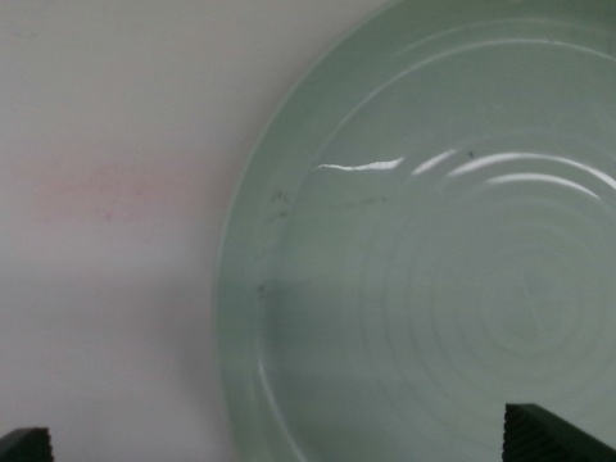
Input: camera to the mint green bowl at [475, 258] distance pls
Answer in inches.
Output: 6.6 inches
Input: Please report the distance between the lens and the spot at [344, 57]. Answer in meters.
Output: 0.166 meters
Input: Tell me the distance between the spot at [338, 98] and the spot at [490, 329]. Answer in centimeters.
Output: 8.1 centimeters
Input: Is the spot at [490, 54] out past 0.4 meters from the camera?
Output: no
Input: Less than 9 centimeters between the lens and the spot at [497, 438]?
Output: no
